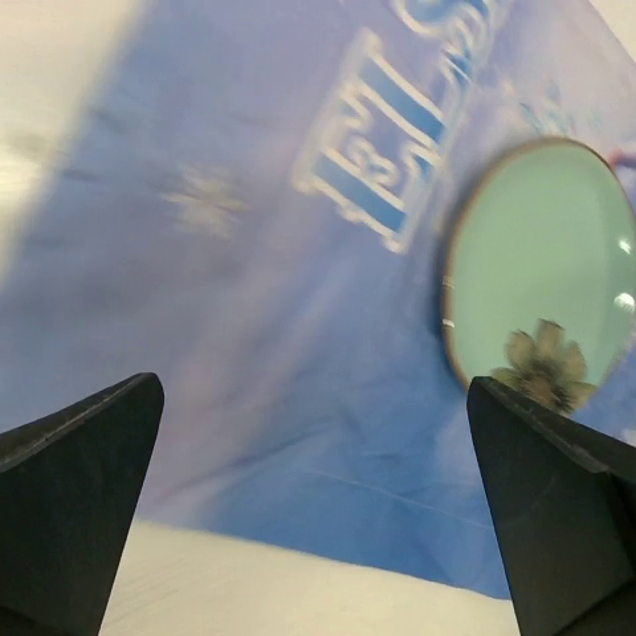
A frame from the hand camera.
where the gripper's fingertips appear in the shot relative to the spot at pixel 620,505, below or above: Above.
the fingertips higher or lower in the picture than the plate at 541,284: Lower.
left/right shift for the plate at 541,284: 15 cm right.
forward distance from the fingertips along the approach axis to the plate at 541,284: 18 cm.
